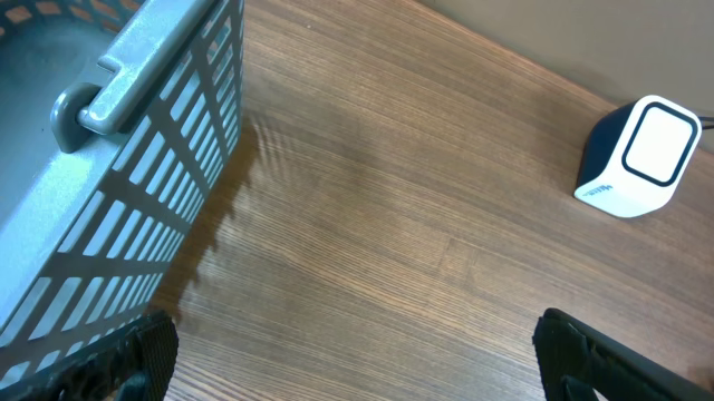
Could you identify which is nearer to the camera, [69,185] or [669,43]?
[69,185]

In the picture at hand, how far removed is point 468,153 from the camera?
1.455ft

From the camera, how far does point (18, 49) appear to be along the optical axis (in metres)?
0.338

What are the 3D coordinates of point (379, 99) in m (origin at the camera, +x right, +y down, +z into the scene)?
(0.027, -0.123, 0.437)

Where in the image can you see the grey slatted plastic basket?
(146, 123)

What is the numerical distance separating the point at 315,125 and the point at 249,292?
195mm

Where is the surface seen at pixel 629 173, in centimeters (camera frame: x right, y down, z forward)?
(30.7, -3.2, 40.4)

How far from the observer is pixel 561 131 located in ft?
1.566

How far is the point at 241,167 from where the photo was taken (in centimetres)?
38.7

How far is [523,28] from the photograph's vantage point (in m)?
0.460

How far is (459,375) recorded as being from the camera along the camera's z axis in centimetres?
38.3

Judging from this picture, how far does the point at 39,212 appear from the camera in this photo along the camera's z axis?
105mm

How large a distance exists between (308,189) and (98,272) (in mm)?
247

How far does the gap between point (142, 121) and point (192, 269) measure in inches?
10.33

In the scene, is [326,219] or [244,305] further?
[326,219]

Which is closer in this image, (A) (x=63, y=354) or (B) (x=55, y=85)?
(A) (x=63, y=354)

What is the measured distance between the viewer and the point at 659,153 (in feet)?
1.327

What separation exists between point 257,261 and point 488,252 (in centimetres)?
25.9
